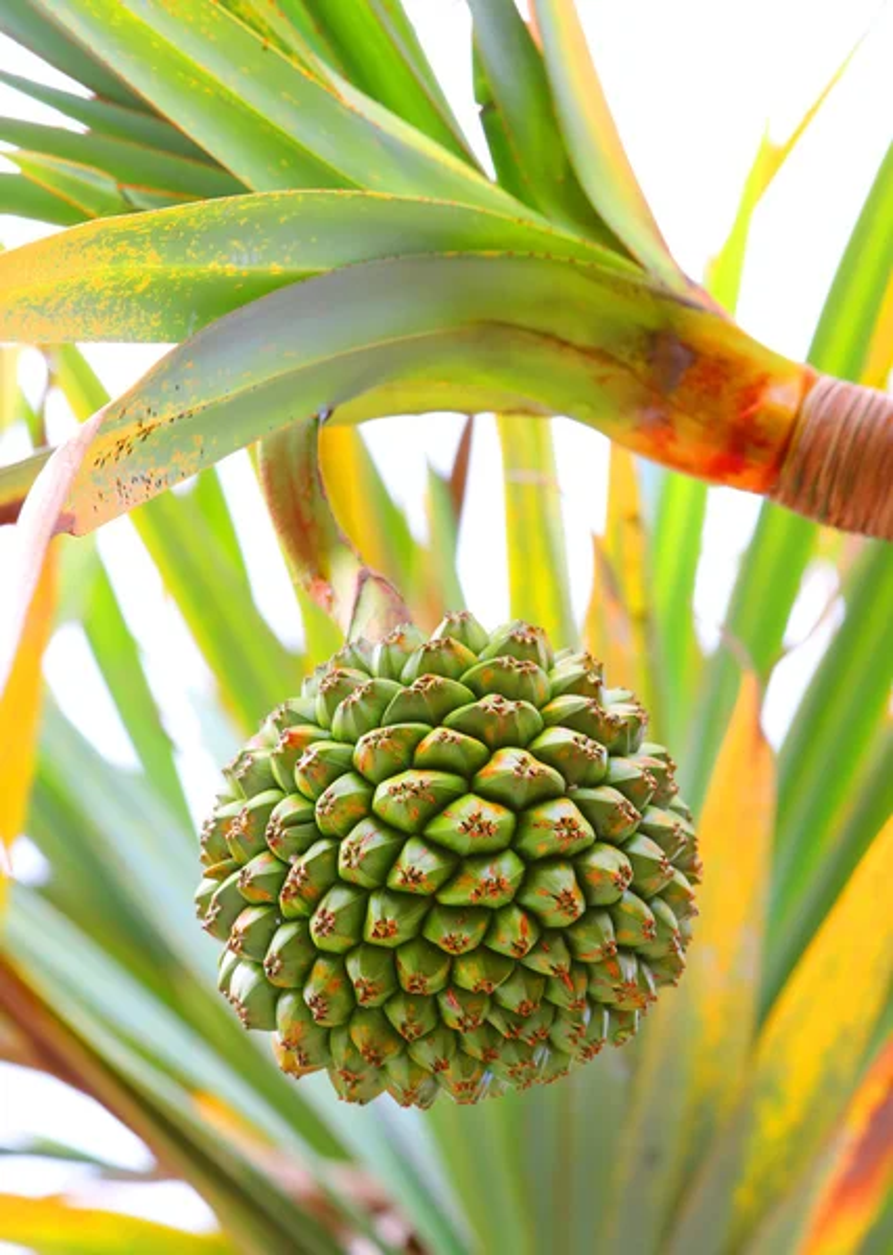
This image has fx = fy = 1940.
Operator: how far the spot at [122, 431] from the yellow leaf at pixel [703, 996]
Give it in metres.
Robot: 0.398
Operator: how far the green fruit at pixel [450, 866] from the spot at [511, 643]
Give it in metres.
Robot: 0.085
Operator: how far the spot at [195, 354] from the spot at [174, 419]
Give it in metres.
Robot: 0.022
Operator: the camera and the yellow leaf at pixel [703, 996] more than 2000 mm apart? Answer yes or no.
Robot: no
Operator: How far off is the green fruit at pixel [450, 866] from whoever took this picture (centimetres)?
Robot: 67.4
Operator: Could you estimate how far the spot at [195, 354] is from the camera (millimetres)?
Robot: 635
